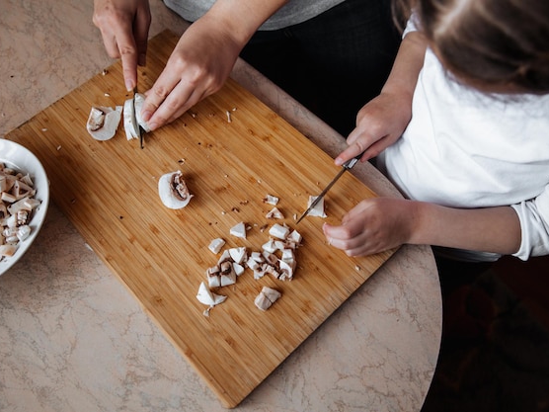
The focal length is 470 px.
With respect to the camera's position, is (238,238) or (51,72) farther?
(51,72)

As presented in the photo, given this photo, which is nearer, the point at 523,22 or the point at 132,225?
the point at 523,22

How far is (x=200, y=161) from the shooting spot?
883mm

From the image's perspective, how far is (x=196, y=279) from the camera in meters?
0.77

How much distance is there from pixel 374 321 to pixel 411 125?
1.29 ft

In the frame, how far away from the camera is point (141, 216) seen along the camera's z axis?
825mm

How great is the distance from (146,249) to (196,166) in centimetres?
18

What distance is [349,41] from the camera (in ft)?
3.86

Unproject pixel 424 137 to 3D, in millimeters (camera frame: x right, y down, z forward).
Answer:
(283, -129, 904)

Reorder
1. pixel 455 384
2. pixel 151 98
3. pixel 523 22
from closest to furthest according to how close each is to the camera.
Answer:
pixel 523 22, pixel 151 98, pixel 455 384

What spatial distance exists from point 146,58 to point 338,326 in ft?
2.18

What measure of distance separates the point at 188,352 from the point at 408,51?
0.73 metres

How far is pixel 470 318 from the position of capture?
158 centimetres

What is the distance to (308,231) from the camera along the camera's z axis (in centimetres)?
82

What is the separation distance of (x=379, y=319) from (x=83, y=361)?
47 centimetres

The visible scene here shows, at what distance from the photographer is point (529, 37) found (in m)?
0.50

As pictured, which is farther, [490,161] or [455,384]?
[455,384]

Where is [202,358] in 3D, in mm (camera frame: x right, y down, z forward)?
(-108, 230, 713)

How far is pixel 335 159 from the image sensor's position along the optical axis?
34.9 inches

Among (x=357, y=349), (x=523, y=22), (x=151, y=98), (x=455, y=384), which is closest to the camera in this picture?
(x=523, y=22)

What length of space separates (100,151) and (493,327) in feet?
4.39

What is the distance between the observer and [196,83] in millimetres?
879

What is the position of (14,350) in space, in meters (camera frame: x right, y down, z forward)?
(-0.40, 0.22, 0.73)
